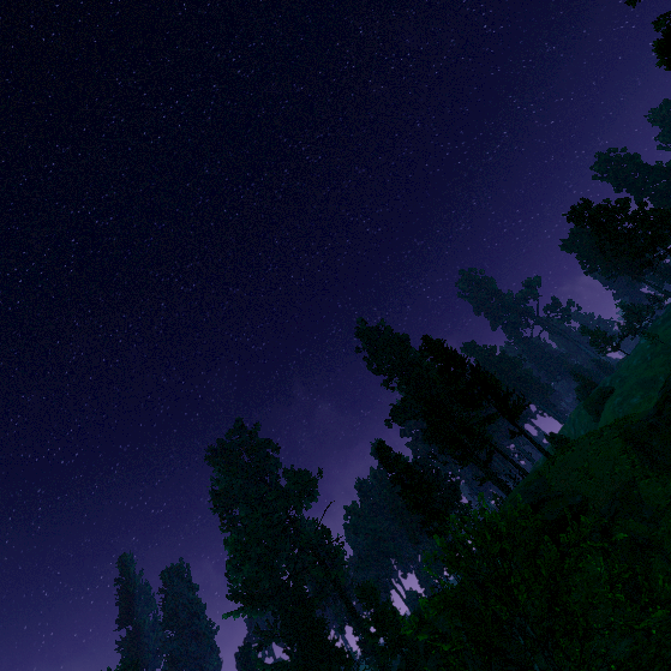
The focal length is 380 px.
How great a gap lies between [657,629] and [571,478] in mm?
9469

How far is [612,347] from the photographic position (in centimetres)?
7961

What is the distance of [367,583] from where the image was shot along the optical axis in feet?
200

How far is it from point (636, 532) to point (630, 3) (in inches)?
1274

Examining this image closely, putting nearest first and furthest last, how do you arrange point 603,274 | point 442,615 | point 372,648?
point 442,615
point 372,648
point 603,274

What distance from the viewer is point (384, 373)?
65496mm

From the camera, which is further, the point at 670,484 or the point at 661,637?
the point at 670,484

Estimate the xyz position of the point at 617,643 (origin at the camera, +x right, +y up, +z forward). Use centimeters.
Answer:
(1468, -1596, 2108)

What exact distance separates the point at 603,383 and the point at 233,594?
82141 millimetres

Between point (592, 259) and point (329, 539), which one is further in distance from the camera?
point (592, 259)

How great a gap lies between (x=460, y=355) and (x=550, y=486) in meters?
14.0

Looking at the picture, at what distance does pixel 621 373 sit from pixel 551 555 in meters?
75.3

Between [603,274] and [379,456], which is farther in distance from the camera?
[603,274]

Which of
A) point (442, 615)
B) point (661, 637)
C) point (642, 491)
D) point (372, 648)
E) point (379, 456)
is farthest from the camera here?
point (372, 648)

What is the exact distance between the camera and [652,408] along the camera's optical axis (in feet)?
88.9

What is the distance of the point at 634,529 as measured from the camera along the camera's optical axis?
2310 centimetres

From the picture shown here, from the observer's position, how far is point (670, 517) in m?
21.9

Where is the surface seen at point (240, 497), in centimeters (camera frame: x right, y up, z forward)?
(-1860, -3156, 7686)

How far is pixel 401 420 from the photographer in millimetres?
71663

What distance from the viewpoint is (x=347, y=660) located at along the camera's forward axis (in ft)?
202

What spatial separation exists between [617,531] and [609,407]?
49.8 meters

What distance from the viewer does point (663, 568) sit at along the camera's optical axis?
21.0 m

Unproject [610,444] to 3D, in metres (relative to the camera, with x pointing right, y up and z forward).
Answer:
(19.12, -7.49, 27.45)
